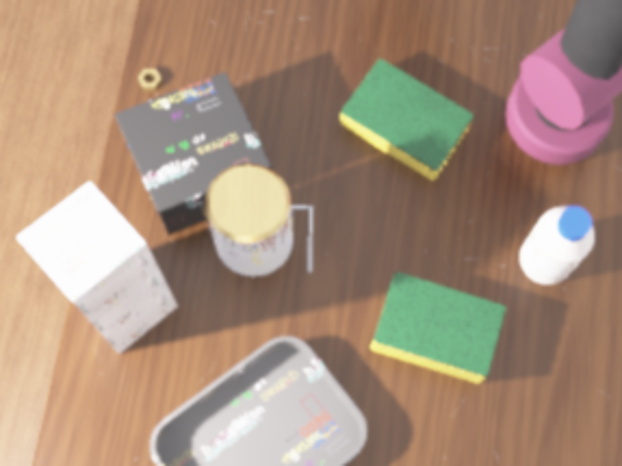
measured distance the box @ (189, 146) to the bottle @ (558, 243): 0.353 m
measured distance the sponge @ (438, 328) to pixel (584, 217): 0.169 m
measured distance the can @ (250, 219) to pixel (144, 259): 0.110 m
measured distance pixel (202, 421) to pixel (564, 161): 0.445 m
measured distance pixel (540, 89) to pixel (105, 319): 0.448 m
distance camera to the box @ (189, 146): 0.933 m
the sponge @ (438, 328) depth estimate: 0.909 m
the can @ (250, 219) z distance from camera: 0.865 m
